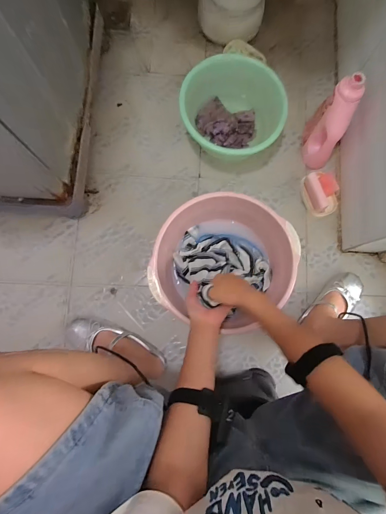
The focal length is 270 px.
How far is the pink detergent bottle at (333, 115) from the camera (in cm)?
67.2
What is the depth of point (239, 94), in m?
0.64
